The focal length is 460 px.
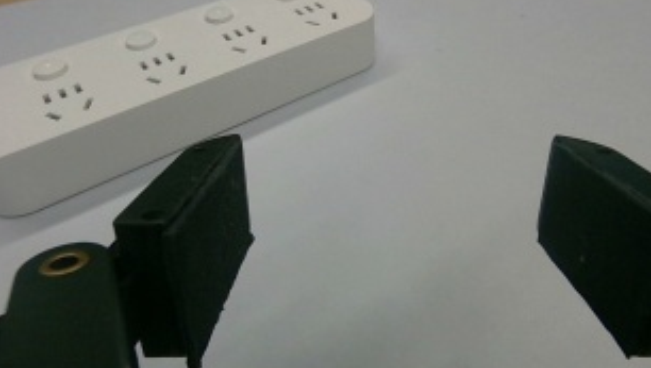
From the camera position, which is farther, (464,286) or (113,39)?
(113,39)

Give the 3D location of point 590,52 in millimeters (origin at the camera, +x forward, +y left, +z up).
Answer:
(267, -161, 80)

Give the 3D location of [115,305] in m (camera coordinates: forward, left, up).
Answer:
(0.065, 0.029, -0.017)

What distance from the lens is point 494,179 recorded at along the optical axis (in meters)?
0.20

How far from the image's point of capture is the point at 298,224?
0.628 ft

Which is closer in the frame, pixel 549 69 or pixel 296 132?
pixel 296 132

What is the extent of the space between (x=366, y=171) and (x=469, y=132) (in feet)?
0.19

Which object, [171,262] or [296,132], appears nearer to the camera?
[171,262]

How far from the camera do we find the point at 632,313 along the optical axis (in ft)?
0.25

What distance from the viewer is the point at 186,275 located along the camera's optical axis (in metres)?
0.08

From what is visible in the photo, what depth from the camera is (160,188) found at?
0.282ft

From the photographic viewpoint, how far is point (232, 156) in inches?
4.03

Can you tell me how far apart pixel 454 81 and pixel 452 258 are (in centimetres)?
11.9

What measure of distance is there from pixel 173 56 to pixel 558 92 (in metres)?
0.20

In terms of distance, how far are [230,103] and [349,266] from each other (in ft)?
0.33

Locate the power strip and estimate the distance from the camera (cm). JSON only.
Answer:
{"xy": [156, 81], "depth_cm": 21.1}

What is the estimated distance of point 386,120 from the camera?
0.768ft

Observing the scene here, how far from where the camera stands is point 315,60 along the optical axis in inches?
9.33
